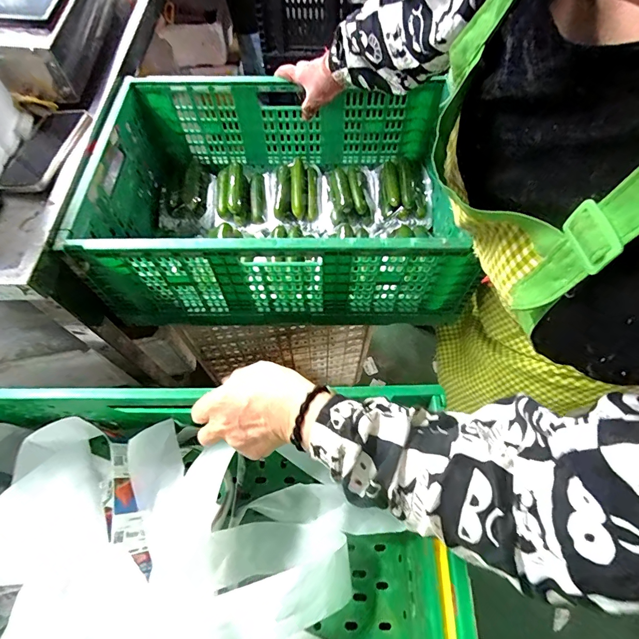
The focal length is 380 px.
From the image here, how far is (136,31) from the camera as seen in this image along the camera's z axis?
29.21 inches

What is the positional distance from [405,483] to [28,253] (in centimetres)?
52.2

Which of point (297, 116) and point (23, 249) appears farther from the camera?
point (297, 116)

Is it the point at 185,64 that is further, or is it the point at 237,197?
the point at 185,64

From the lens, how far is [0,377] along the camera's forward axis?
2.695ft

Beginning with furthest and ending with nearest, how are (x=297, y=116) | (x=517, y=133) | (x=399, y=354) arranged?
(x=399, y=354)
(x=297, y=116)
(x=517, y=133)

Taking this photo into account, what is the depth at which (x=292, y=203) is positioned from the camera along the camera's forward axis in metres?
0.75

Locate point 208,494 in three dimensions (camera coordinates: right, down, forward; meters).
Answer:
(-0.132, 0.207, 0.449)

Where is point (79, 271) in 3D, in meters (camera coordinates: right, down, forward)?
(-0.345, -0.069, 0.545)

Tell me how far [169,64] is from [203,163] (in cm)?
60.3

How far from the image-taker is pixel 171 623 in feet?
1.37

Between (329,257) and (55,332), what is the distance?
647 millimetres

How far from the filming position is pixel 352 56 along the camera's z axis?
534 millimetres

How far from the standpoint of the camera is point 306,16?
954 millimetres

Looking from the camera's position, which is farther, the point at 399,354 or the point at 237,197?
the point at 399,354

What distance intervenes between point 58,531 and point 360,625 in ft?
1.22

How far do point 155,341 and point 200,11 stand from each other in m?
1.50

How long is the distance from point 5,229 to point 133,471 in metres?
0.37

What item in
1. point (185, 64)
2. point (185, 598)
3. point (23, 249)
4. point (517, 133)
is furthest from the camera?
point (185, 64)

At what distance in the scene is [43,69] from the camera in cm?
60.0

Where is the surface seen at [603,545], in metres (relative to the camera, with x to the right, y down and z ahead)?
(0.138, 0.110, 0.184)

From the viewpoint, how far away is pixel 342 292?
611 mm

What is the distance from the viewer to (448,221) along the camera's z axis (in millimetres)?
682
